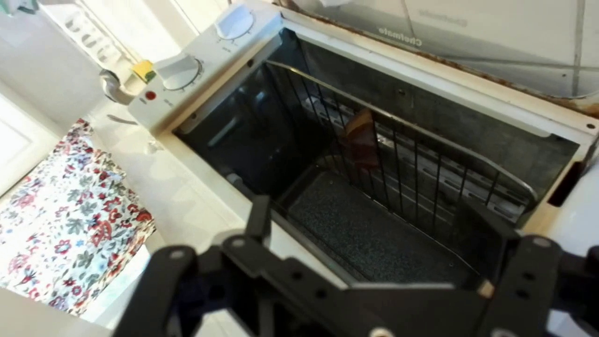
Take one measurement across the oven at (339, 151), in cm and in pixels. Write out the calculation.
True size: about 34.9 cm
Edge pixels: (149, 83), (558, 230)
Size in the image = sqrt((558 - 149)^2 + (230 - 83)^2) = 435 px
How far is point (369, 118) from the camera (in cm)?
28.7
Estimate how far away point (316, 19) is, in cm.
31.7
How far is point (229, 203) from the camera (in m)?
0.253
